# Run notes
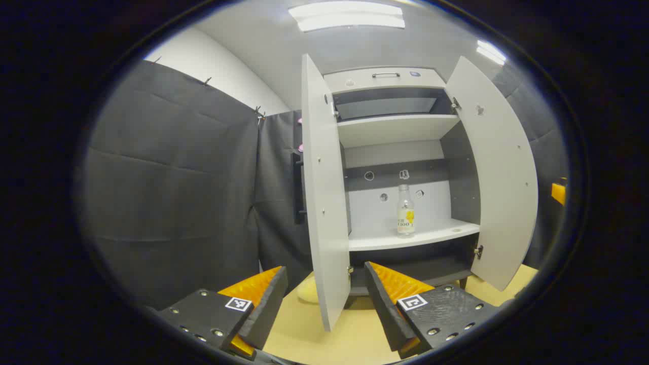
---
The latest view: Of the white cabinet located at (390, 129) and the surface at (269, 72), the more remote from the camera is the surface at (269, 72).
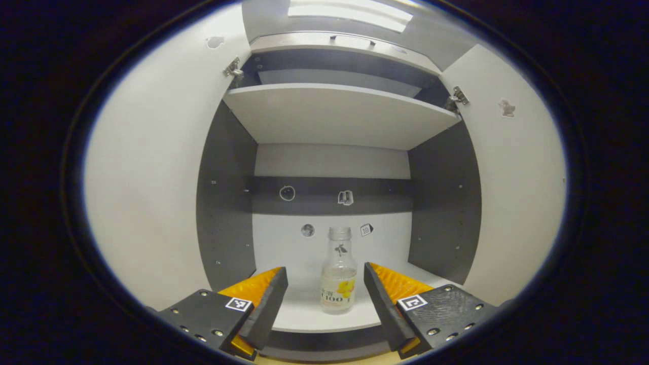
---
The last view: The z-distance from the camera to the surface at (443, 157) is 13.4 in.
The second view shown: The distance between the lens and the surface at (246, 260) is 13.8 in.
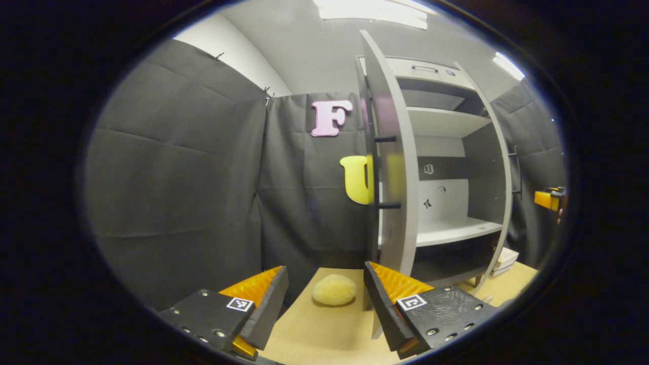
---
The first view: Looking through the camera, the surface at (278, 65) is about 64.4 in away.
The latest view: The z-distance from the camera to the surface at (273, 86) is 71.5 in.
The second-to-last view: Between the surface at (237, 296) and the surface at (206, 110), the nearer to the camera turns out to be the surface at (237, 296).
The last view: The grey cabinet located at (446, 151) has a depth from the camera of 24.5 in.
